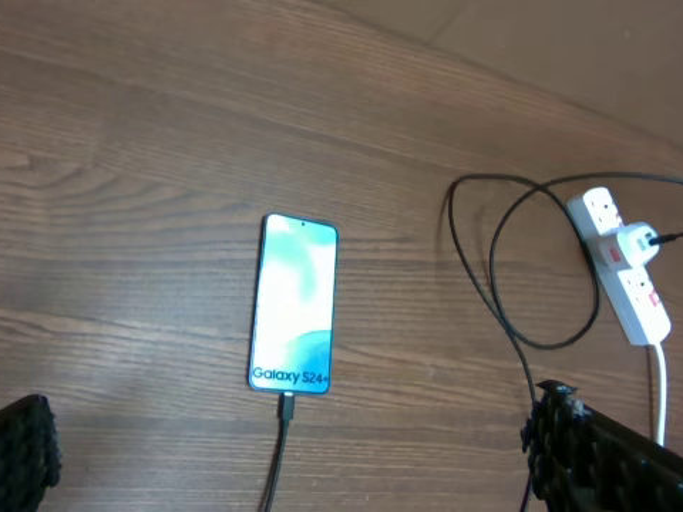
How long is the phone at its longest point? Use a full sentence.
In the real world, the longest dimension of the phone is about 15.6 cm.
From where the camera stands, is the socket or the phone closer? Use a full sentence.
For the socket versus the phone, closer to the camera is the phone.
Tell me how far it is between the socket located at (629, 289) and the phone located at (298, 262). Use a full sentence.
The vector from the socket located at (629, 289) to the phone located at (298, 262) has a length of 44.9 cm.
